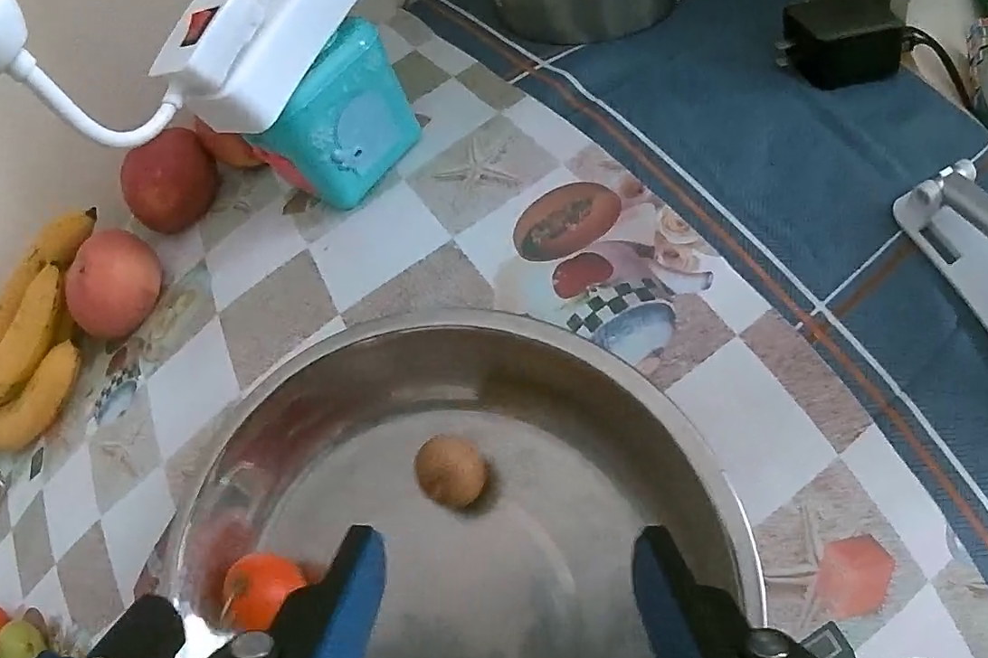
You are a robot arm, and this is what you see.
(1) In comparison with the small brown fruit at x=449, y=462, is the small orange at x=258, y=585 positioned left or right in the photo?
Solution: left
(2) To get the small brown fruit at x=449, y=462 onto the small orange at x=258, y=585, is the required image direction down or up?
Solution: down
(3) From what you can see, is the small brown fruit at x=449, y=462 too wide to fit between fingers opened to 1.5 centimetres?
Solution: yes
